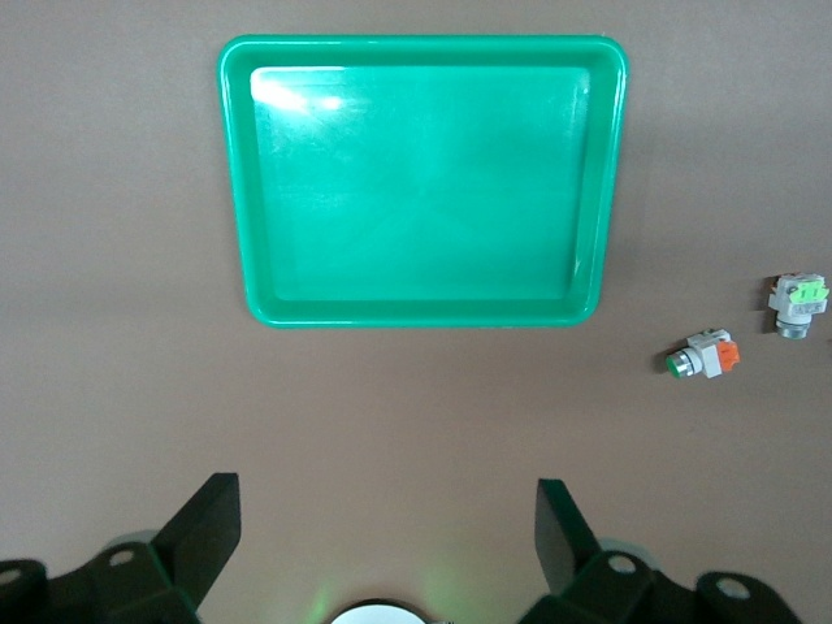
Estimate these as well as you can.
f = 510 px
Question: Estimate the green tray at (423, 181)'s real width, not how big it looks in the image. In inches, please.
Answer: 13.2 inches.

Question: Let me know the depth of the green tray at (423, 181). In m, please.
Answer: 0.464 metres.

